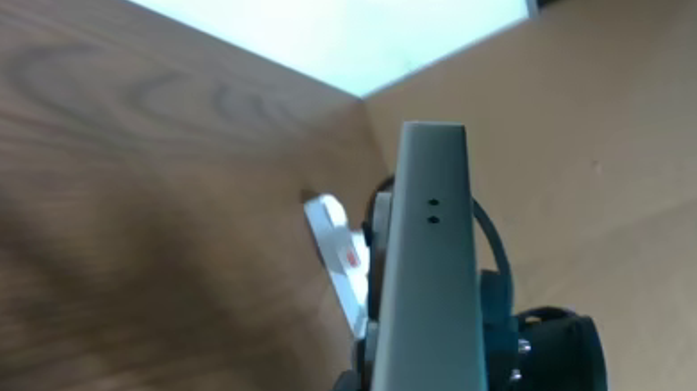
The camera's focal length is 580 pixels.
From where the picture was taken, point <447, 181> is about 4.0 inches away.
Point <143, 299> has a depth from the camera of 16.8 inches.
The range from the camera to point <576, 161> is 39.2 inches.
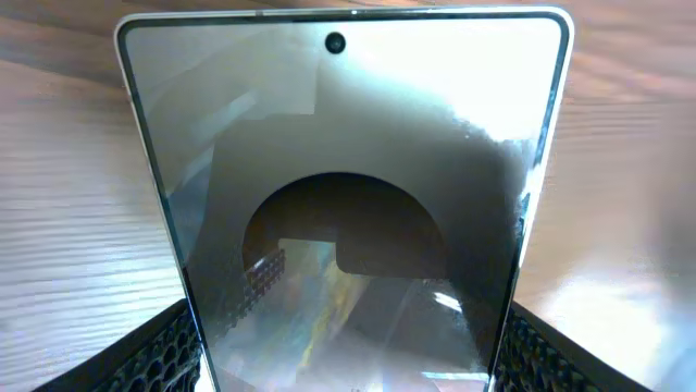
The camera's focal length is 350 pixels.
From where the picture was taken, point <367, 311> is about 3.5 inches away.
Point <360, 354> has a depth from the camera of 3.8 inches.
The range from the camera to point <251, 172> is 3.0 inches.
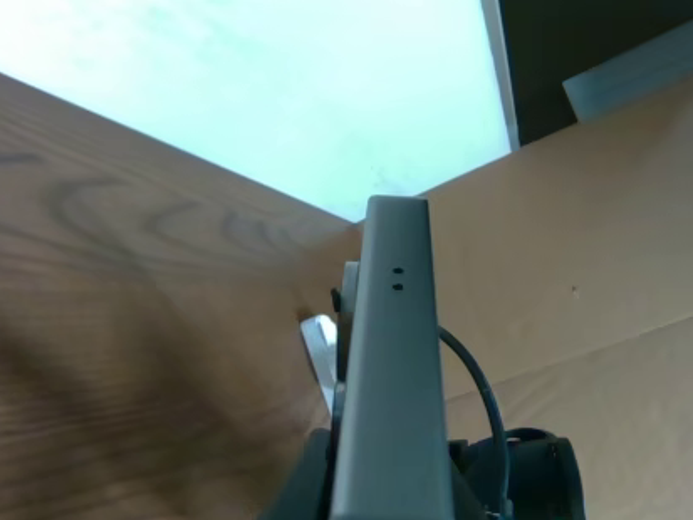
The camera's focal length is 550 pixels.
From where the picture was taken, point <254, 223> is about 28.8 inches away.
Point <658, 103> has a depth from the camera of 38.0 inches.
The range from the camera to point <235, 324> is 23.2 inches.
